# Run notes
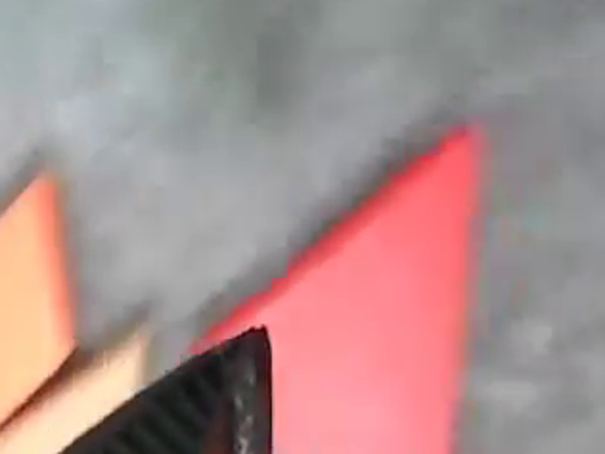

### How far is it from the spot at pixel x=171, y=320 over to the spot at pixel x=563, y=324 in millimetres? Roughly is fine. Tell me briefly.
Close to 71 millimeters.

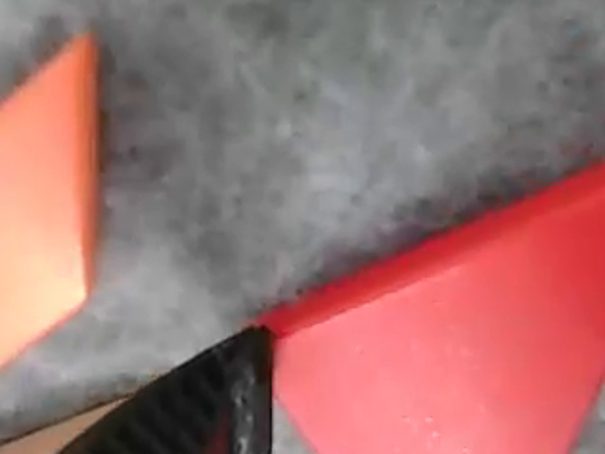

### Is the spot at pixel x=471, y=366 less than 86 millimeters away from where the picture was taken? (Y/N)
N

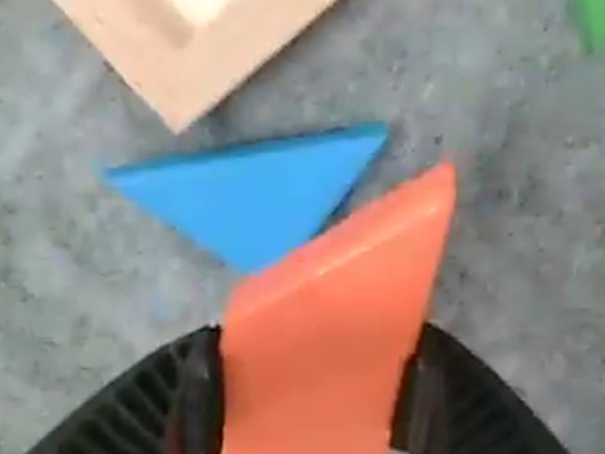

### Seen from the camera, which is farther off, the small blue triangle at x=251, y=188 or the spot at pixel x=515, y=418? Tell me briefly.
The small blue triangle at x=251, y=188 is the farther one.

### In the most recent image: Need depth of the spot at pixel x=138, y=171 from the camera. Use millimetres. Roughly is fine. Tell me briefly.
About 146 millimeters.

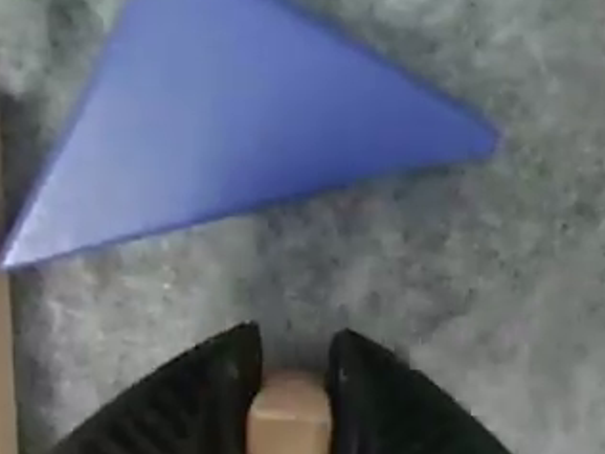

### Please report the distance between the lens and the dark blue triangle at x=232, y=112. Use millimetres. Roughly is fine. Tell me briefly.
113 millimeters, roughly.

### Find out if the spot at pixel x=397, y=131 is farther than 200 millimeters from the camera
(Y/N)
N

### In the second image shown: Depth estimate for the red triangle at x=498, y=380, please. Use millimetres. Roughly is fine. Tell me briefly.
That's 119 millimeters.

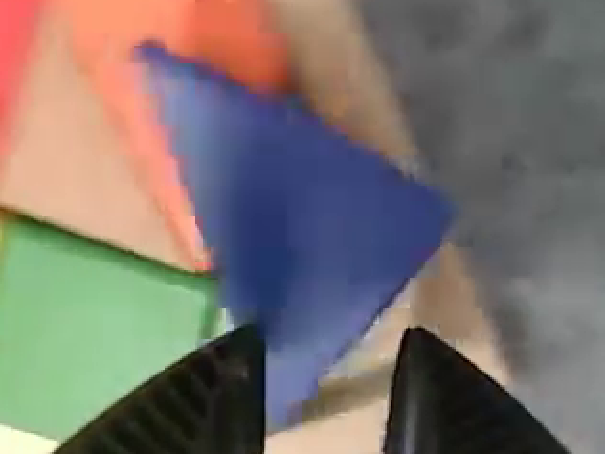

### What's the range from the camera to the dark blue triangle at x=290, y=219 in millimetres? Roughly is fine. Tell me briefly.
126 millimeters from the camera.

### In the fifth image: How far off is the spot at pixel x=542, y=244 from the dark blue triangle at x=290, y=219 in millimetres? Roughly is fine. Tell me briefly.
~41 millimeters

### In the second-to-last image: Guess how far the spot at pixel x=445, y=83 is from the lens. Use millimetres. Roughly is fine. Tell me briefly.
Roughly 114 millimeters.

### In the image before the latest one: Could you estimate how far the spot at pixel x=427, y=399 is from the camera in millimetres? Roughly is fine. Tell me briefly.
About 112 millimeters from the camera.

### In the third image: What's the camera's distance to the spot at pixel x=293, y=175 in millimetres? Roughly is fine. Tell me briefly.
It's roughly 148 millimeters from the lens.

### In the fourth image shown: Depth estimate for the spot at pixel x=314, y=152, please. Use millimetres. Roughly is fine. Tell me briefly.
114 millimeters, roughly.

